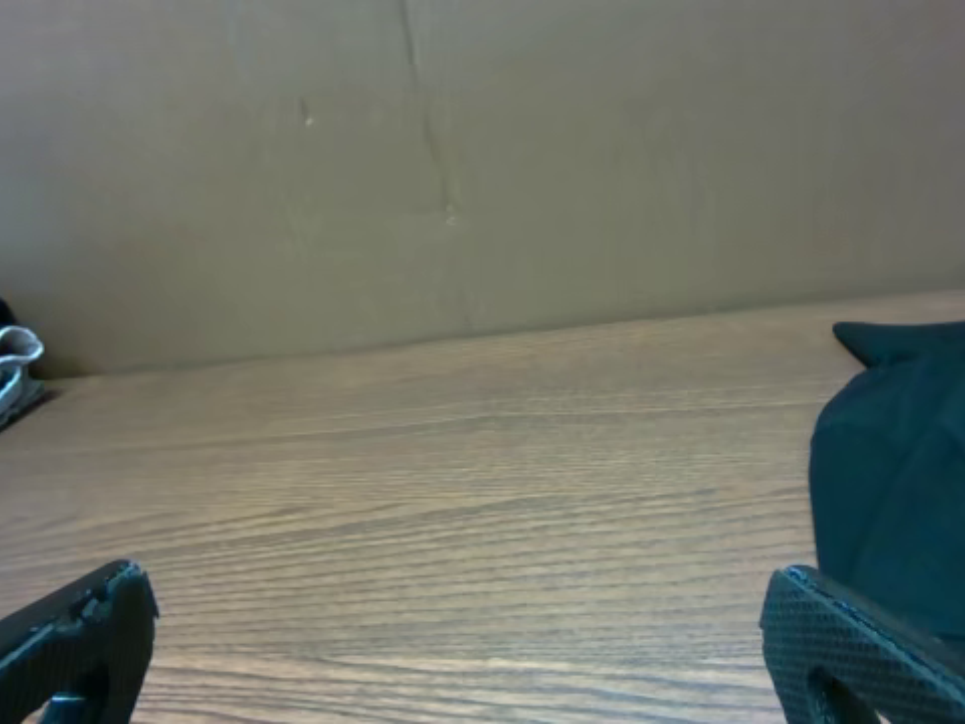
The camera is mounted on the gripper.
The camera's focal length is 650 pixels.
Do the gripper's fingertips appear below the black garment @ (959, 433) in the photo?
yes
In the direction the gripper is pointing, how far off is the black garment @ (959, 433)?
roughly 23.7 cm
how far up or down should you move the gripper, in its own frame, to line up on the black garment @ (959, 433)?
11.3 cm down
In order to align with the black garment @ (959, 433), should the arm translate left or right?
right
